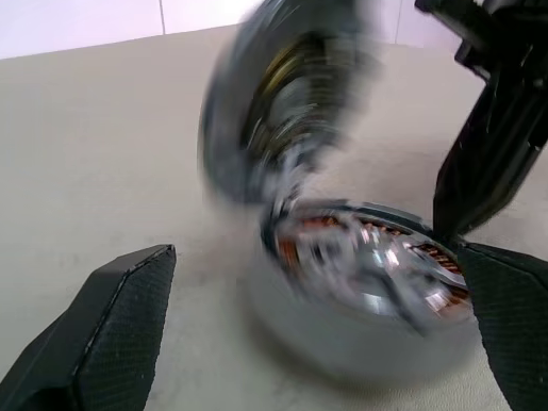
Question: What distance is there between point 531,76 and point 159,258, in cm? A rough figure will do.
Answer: Approximately 14 cm.

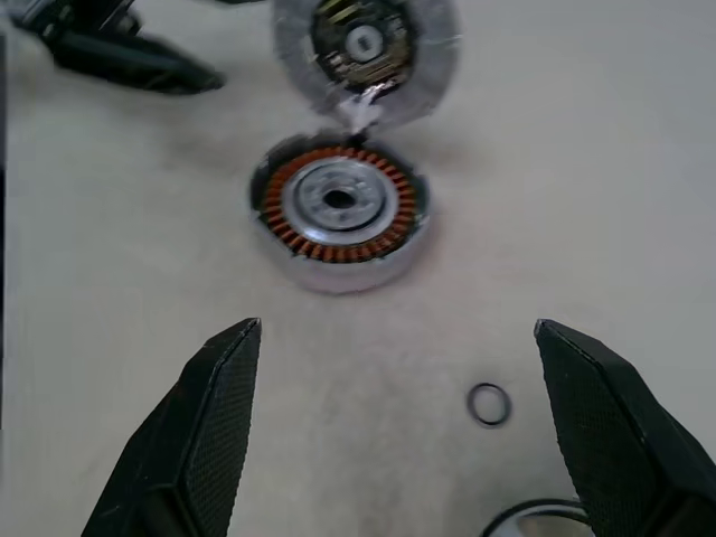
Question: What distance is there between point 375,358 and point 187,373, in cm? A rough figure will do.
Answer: Approximately 13 cm.

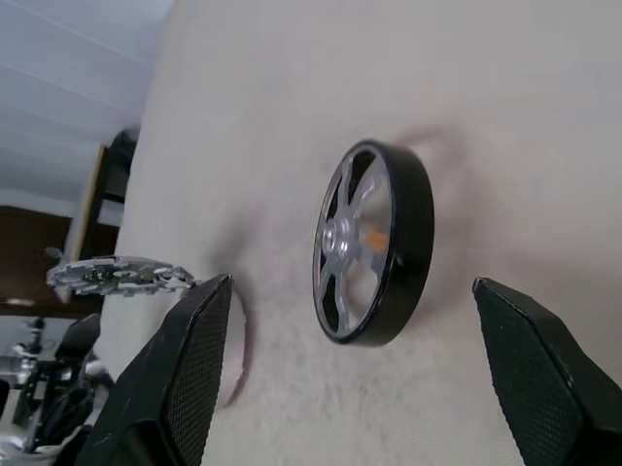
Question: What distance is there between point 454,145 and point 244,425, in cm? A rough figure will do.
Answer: Approximately 20 cm.

